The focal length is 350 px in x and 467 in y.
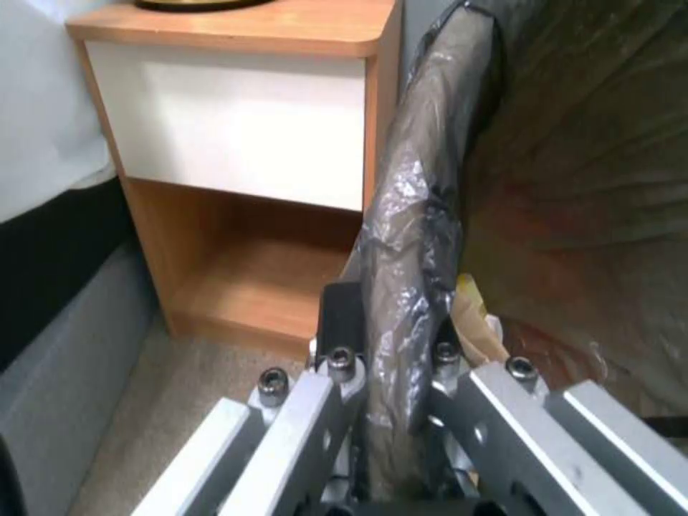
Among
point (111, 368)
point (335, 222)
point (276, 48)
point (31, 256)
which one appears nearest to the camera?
point (276, 48)

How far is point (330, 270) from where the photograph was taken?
70.6 centimetres

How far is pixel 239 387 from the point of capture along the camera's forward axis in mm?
618

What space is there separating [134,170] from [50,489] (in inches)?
13.46

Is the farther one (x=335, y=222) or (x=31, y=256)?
(x=335, y=222)

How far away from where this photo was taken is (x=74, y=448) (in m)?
0.498

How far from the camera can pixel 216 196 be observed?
2.449 feet

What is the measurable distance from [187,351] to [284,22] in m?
0.479

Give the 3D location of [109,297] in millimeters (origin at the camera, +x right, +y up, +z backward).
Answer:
(-371, -43, -557)

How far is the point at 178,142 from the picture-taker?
46.5cm

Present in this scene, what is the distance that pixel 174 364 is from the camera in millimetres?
641

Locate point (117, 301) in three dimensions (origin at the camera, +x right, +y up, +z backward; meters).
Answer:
(-0.371, -0.049, -0.578)

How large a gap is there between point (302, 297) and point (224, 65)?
1.141 ft

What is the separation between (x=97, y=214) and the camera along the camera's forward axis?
0.501 metres

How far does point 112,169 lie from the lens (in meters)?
0.502

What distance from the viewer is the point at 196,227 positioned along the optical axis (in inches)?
27.11

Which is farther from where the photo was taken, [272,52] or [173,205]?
[173,205]

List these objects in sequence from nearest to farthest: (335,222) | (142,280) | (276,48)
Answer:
(276,48), (142,280), (335,222)

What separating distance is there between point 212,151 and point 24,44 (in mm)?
208

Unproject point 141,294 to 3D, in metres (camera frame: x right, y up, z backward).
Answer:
(-0.368, -0.045, -0.643)

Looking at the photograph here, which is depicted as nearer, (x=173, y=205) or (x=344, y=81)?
(x=344, y=81)

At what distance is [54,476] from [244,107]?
0.450 meters

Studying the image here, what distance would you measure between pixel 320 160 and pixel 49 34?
0.333m
